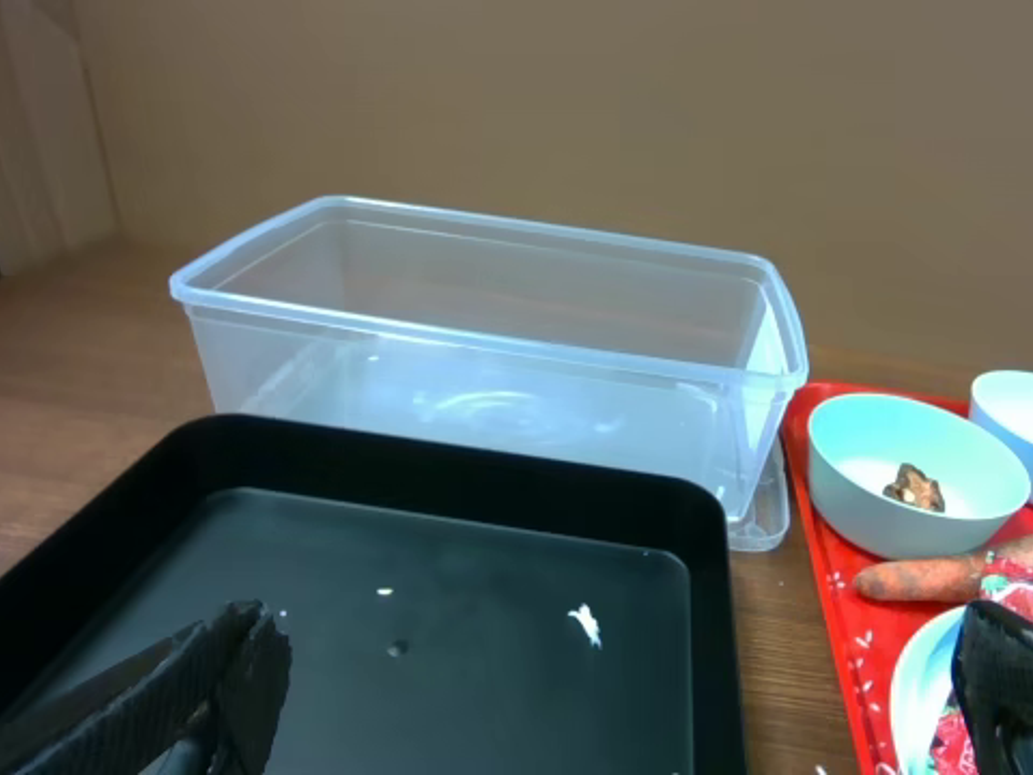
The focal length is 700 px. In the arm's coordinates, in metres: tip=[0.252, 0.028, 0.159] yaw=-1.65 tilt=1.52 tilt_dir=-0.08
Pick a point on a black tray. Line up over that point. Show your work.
Black tray: pixel (364, 582)
Going straight down, the gripper lands: below the image
Gap right in the image ≈ -0.097 m
Gap up in the image ≈ 0.167 m
Image right, in the arm's axes = (cos(yaw), sin(yaw)) = (cos(-1.65), sin(-1.65)) = (-0.079, -0.997)
Image up, in the arm's axes = (-sin(yaw), cos(yaw)) = (0.997, -0.079)
Move = gap right * image right + gap up * image up = -0.097 * (-0.079, -0.997) + 0.167 * (0.997, -0.079) = (0.174, 0.084) m
Goal = tip + move = (0.252, 0.028) + (0.174, 0.084) = (0.426, 0.112) m
Distance to move = sqrt(0.174^2 + 0.084^2) = 0.193 m
Lined up before the move (within 0.02 m)? 0.193 >= 0.02, so no
